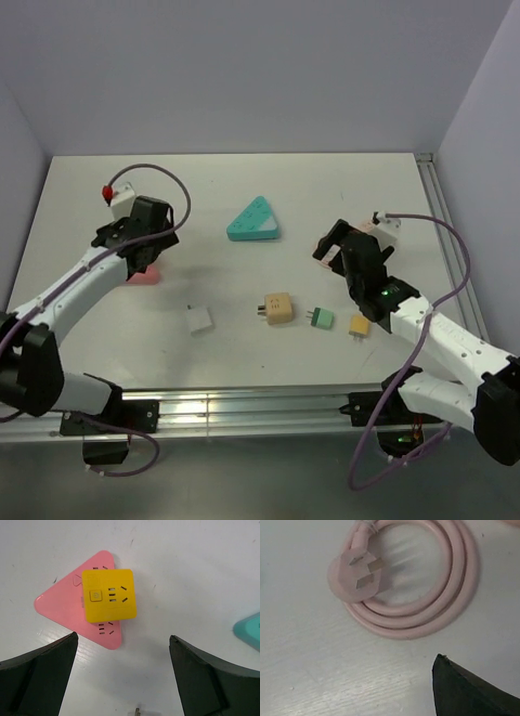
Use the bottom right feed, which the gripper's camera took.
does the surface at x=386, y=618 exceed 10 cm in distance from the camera yep
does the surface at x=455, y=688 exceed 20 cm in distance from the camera nope
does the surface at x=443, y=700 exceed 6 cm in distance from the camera yep
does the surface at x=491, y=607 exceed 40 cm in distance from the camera nope
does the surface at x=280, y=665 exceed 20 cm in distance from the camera yep
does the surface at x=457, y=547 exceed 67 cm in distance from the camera nope
